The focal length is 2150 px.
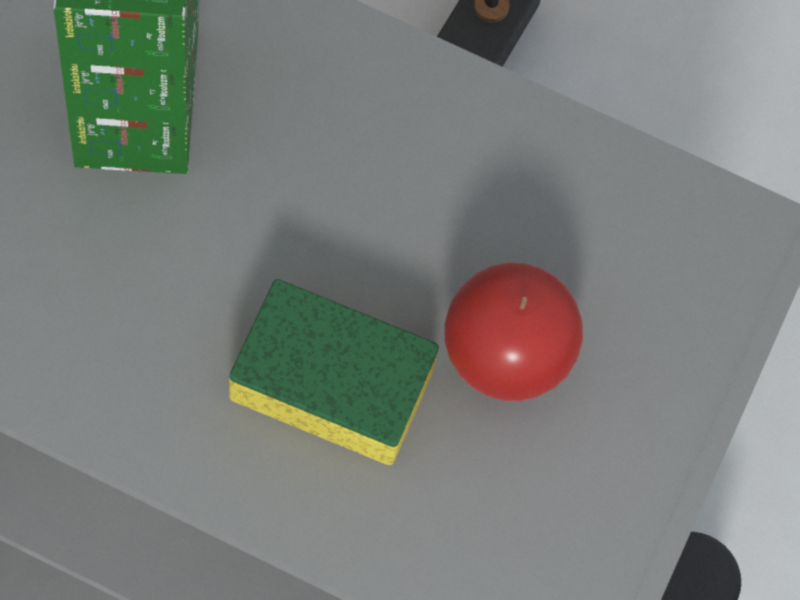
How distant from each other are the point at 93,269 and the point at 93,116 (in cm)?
8.4

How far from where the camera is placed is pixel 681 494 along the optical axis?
1103mm

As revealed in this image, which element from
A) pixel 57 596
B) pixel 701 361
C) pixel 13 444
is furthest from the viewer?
pixel 57 596

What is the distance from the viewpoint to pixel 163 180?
3.770 feet

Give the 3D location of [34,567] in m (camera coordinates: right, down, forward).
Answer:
(-0.261, 0.191, 1.530)

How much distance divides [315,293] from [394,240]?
0.053 meters

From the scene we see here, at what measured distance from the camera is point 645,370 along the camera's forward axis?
3.703 feet

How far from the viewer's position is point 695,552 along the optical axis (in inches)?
57.46

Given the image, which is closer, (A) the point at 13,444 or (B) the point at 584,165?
(B) the point at 584,165

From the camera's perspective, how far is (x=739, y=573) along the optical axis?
57.44 inches

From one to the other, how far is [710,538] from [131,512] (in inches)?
16.02

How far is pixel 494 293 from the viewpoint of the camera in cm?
107.0

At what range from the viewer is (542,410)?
111.5cm

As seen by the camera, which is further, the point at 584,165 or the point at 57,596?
the point at 57,596

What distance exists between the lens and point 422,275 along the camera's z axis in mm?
1140

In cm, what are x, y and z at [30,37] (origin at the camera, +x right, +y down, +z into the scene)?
(-20.2, -14.4, 117.6)

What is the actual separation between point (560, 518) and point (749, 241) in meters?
0.192
